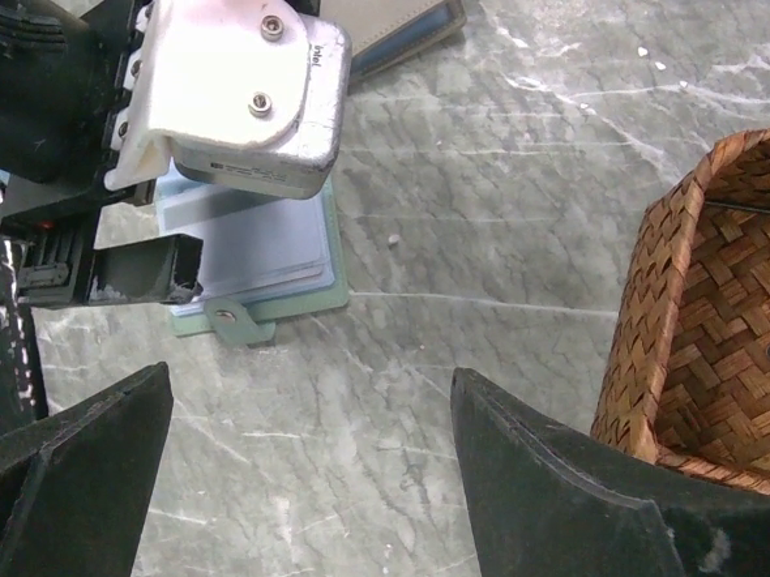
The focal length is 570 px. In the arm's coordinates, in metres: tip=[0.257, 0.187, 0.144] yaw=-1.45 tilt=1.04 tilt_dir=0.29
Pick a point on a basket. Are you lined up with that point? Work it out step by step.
Basket: at (754, 235)
Going straight down, the gripper lands at: (395, 386)
Gap right in the image ~ 0.158 m
Gap up in the image ~ 0.062 m
Image right, in the arm's axes = (cos(yaw), sin(yaw)) = (cos(-1.45), sin(-1.45)) = (0.121, -0.993)
Image up, in the arm's axes = (-sin(yaw), cos(yaw)) = (0.993, 0.121)
Move = gap right * image right + gap up * image up = 0.158 * (0.121, -0.993) + 0.062 * (0.993, 0.121) = (0.081, -0.149) m
New position = tip + move = (0.257, 0.187) + (0.081, -0.149) = (0.338, 0.038) m
Distance to move = sqrt(0.081**2 + (-0.149)**2) = 0.170 m
Lined up (within 0.02 m)? 0.170 >= 0.02, so no
